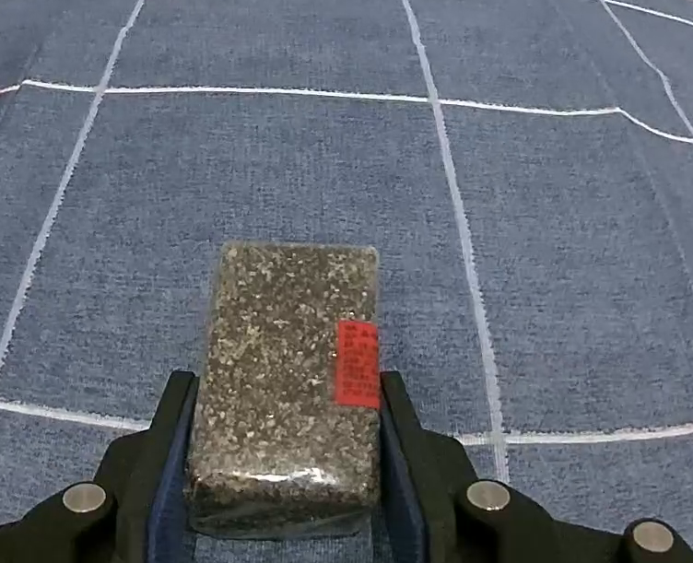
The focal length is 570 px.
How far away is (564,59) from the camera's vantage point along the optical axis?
0.747ft

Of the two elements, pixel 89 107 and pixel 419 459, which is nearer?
pixel 419 459

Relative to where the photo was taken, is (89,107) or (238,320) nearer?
(238,320)

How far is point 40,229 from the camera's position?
0.150 meters

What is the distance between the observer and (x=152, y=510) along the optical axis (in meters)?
0.074

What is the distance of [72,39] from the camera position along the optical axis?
211 mm

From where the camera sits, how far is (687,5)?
0.296m

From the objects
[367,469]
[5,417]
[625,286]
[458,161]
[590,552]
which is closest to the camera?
[590,552]

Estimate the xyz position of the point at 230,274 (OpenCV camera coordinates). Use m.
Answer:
(-0.024, -0.001, 0.115)

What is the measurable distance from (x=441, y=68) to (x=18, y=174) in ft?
0.532

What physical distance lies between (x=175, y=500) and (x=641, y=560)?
0.072 meters

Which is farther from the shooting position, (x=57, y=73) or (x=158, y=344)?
(x=57, y=73)

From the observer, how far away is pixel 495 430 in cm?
12.9

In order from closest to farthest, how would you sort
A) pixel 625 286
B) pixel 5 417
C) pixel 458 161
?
pixel 5 417
pixel 625 286
pixel 458 161

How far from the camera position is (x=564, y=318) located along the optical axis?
0.149 m

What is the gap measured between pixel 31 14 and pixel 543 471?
28.4 cm

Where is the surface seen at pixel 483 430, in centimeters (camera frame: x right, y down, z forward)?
(3.3, 3.5, 12.8)

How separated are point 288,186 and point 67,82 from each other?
106mm

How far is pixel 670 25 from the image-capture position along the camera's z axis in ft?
0.890

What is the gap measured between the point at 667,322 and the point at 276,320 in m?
0.117

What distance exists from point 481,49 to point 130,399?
0.639ft

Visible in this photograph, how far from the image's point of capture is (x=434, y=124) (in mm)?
191

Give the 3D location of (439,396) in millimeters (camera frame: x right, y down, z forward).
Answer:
(22, 28, 133)
